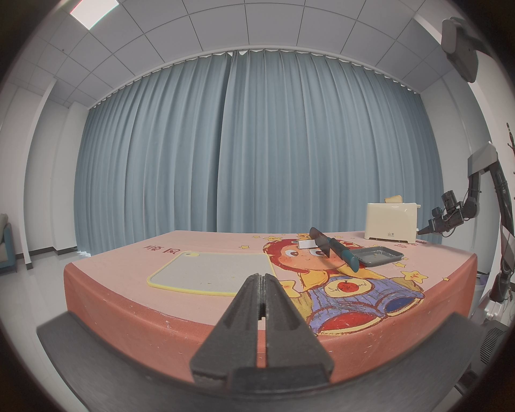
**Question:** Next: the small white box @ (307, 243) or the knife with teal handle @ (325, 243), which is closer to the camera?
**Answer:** The knife with teal handle.

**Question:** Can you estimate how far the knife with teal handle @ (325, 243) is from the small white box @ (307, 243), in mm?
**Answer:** I'd say 92 millimeters.

